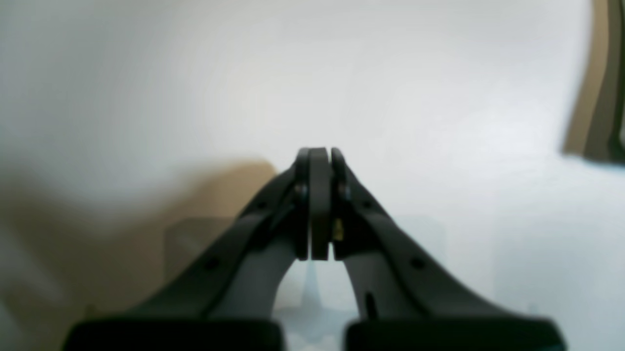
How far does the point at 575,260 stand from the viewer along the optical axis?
0.139 metres

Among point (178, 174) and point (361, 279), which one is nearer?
point (361, 279)

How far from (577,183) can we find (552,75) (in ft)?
0.193

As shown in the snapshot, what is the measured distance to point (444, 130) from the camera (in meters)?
0.142

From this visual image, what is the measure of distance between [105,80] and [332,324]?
0.646 feet

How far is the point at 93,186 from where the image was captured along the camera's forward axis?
160mm

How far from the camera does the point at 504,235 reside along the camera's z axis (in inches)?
5.57

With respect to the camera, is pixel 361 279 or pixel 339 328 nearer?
pixel 361 279

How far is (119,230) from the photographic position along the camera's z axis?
160 millimetres

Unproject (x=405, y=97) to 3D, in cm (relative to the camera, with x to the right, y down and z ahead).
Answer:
(4.7, -4.4, 14.3)

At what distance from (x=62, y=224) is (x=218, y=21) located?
0.518ft

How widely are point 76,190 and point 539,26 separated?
0.279m

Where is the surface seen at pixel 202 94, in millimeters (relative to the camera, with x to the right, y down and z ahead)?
(-66, -48, 152)

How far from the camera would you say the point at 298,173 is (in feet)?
0.332

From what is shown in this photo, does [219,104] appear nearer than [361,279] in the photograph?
No

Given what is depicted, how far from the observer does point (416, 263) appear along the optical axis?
0.065 metres

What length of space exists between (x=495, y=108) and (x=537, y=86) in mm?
24

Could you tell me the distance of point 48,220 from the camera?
6.46 inches

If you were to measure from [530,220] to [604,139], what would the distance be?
57 mm

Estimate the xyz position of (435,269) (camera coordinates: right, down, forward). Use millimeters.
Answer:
(28, 22, 63)

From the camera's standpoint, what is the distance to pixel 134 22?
154 millimetres
